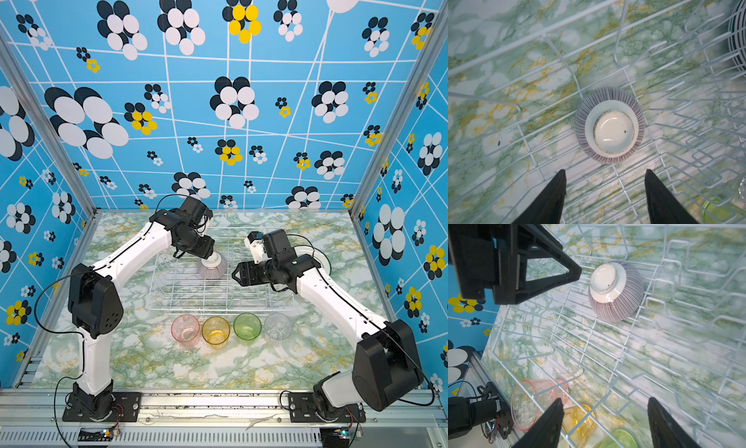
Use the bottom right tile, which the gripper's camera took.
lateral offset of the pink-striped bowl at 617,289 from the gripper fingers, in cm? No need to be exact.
Right by 2 centimetres

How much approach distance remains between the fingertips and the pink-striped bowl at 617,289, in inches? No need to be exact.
About 6 inches

